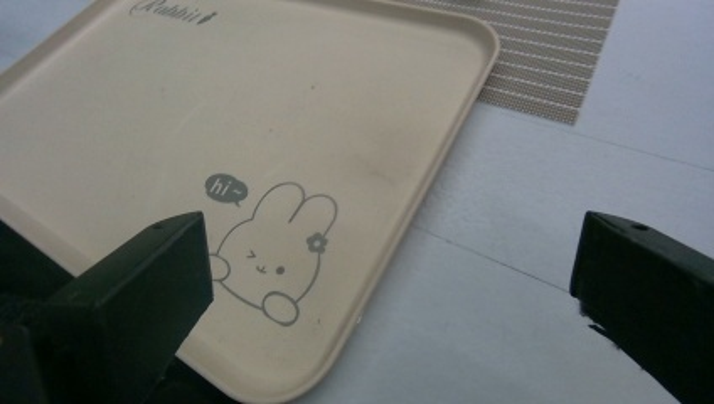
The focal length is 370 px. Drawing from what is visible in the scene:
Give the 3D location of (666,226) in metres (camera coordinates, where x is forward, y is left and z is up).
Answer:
(0.176, -0.150, -0.012)

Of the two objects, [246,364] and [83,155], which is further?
[83,155]

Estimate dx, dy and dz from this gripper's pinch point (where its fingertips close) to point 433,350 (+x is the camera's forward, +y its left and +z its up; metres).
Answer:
(0.051, -0.026, -0.060)

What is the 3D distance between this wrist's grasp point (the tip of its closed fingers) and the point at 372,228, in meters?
0.085

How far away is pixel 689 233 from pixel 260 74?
275mm

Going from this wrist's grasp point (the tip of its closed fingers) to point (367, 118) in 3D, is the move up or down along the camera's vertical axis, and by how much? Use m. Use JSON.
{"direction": "up", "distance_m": 0.060}

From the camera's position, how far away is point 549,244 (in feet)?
0.589

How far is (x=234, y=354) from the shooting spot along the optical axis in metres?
0.175

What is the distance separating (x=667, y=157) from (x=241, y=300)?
0.236m

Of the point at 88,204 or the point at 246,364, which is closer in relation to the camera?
the point at 246,364

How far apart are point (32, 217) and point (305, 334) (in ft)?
0.676

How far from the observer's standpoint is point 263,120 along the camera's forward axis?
250 mm

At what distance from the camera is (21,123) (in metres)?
0.292

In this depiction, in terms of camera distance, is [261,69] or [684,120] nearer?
[684,120]

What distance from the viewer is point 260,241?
204 millimetres

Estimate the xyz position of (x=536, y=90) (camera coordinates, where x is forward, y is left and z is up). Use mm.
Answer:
(229, -113, 70)

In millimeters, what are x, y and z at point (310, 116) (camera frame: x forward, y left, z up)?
(245, 30, 56)

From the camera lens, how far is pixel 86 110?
28.7cm

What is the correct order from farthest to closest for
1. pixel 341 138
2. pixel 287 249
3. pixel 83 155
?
pixel 83 155, pixel 341 138, pixel 287 249

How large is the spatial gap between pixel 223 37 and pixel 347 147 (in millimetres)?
169

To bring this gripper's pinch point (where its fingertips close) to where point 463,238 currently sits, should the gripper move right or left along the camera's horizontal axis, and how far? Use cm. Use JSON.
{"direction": "right", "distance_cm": 4.6}

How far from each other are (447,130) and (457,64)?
2.24 inches

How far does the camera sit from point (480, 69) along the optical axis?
0.239 metres

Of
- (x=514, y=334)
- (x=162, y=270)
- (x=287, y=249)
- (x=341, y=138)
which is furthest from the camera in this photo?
(x=341, y=138)

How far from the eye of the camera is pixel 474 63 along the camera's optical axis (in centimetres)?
24.4

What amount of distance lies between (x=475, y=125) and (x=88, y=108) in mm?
294

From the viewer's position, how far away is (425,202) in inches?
7.91
